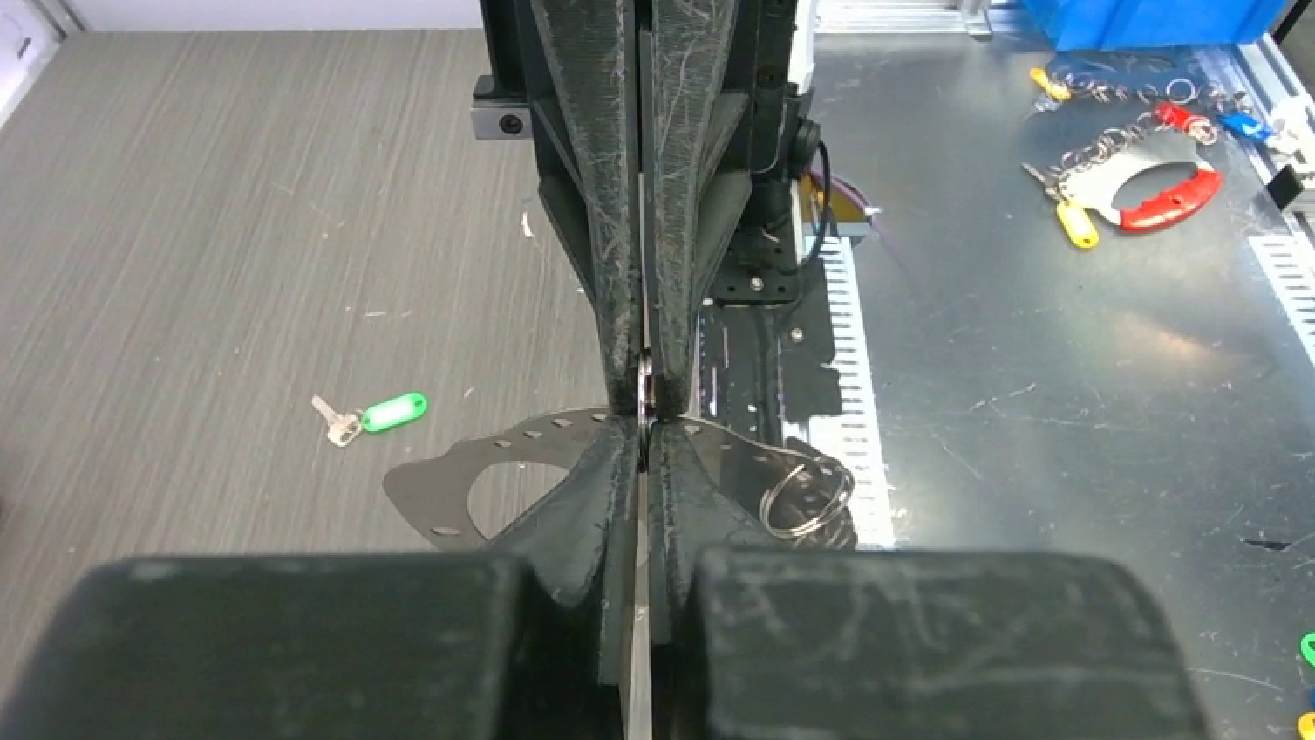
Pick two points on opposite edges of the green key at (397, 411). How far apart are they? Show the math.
Actual size ≈ 4.9 cm
Edges: (361, 423), (426, 402)
Apparent size = √((426 − 361)² + (423 − 402)²) = 68 px
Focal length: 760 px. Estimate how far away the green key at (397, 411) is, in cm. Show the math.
Distance from the camera = focal length × actual size ÷ apparent size = 760 × 4.9 ÷ 68 = 54.8 cm
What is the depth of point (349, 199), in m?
0.69
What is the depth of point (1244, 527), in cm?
50.2
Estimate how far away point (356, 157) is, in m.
0.72
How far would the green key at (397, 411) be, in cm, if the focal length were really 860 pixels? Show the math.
Distance from the camera = focal length × actual size ÷ apparent size = 860 × 4.9 ÷ 68 = 62.0 cm
